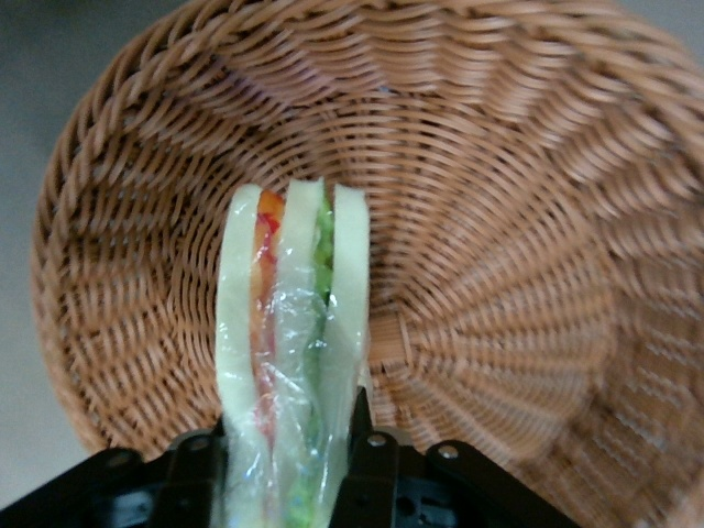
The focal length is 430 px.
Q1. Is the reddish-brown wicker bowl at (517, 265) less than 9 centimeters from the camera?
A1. no

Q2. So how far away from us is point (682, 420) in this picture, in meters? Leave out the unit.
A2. 0.177

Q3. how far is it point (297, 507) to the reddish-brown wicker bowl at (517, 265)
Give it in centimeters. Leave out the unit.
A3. 13.8

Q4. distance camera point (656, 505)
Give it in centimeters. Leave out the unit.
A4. 18.2

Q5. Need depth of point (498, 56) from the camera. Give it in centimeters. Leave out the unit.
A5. 15.1

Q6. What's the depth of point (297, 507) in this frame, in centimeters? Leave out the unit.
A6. 12.1

